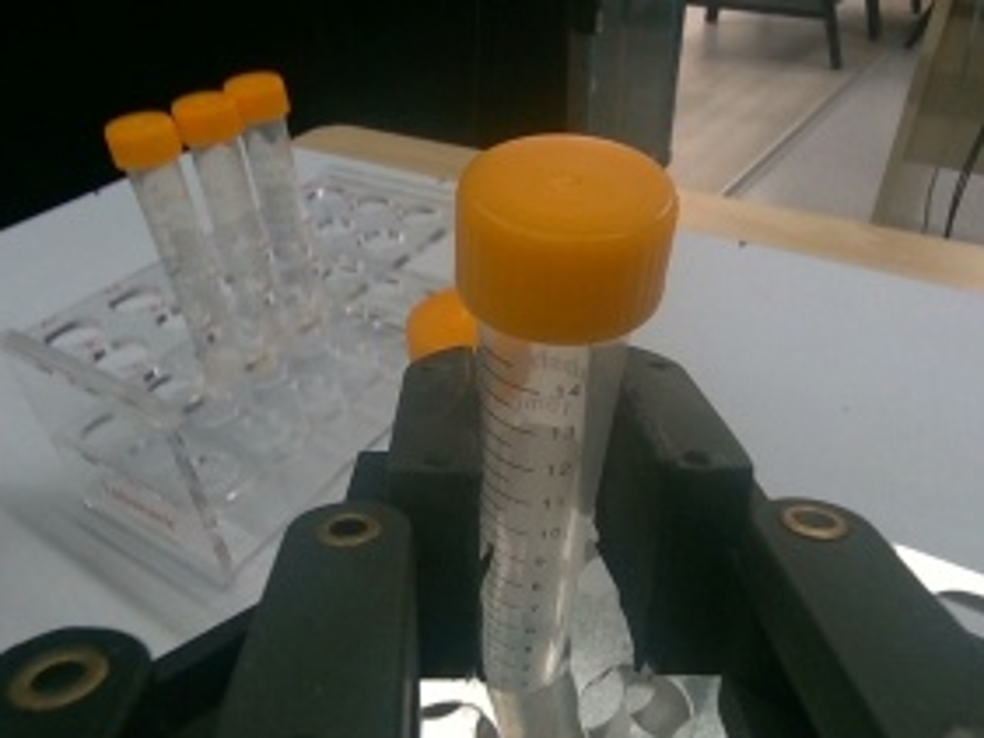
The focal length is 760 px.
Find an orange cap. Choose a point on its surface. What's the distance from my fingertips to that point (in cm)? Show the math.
Where the fingertips would meet: pixel (542, 463), depth ≈ 11.2 cm
Orange cap: pixel (569, 201), depth ≈ 6.1 cm
Forward = object depth - fingertip depth = 6.1 - 11.2 = -5.1 cm
Right of the fingertips ≈ -0.2 cm
Down from the fingertips ≈ -2.4 cm
Straight-line distance = √(forward² + right² + down²) = √((-5.1)² + (-0.2)² + (-2.4)²) = 5.6 cm
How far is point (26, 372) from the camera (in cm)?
23.9
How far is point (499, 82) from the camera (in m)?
1.367
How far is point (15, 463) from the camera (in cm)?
30.0
